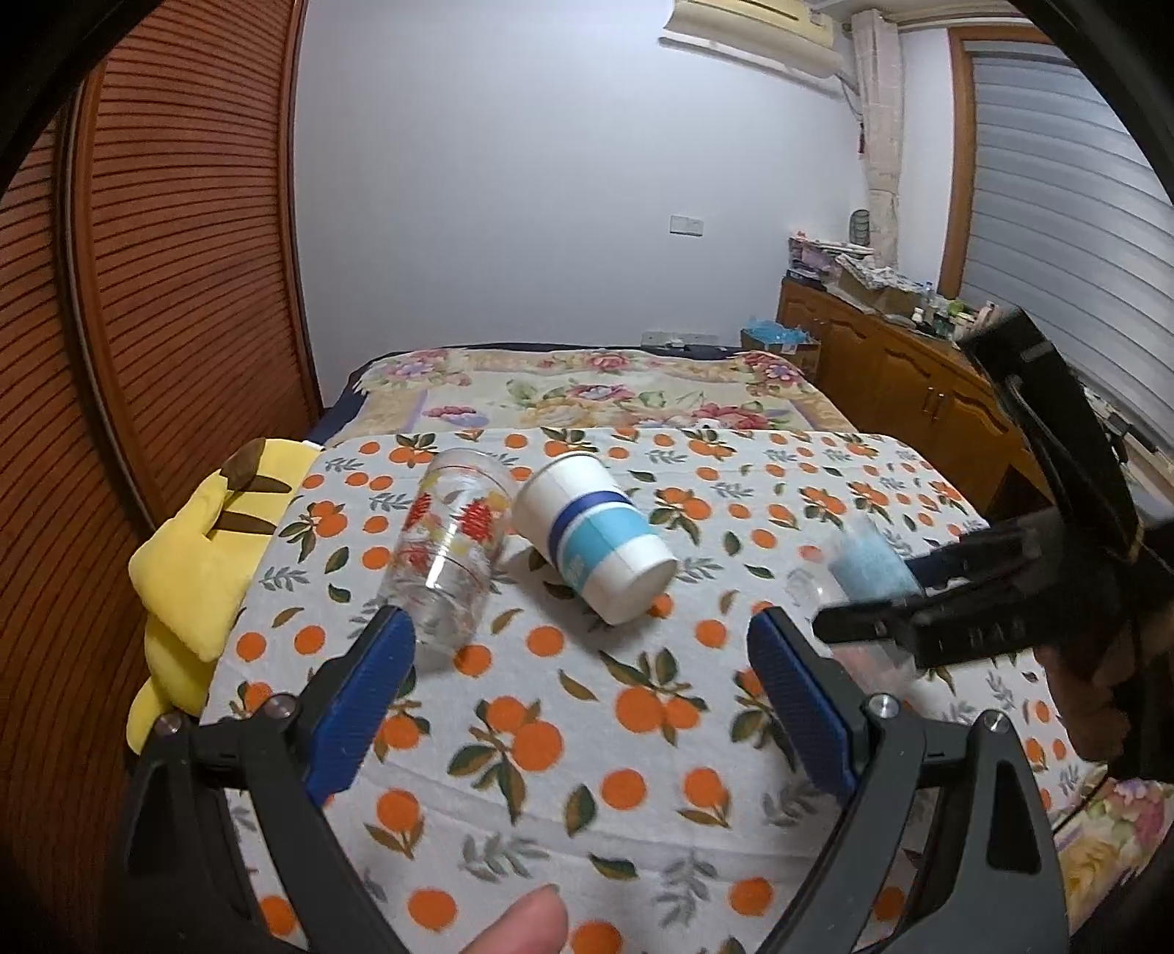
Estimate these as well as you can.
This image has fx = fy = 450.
Of the two sideways gaps around the yellow plush toy, is the gap to the left border the smaller one?
A) yes
B) no
Answer: A
A tool is carried from the yellow plush toy straight over to the white paper cup. Does it head left or right in the picture?
A) right
B) left
Answer: A
Which vertical edge of the picture, left or right, is furthest from the wooden cabinet at [903, 381]?
A) left
B) right
Answer: A
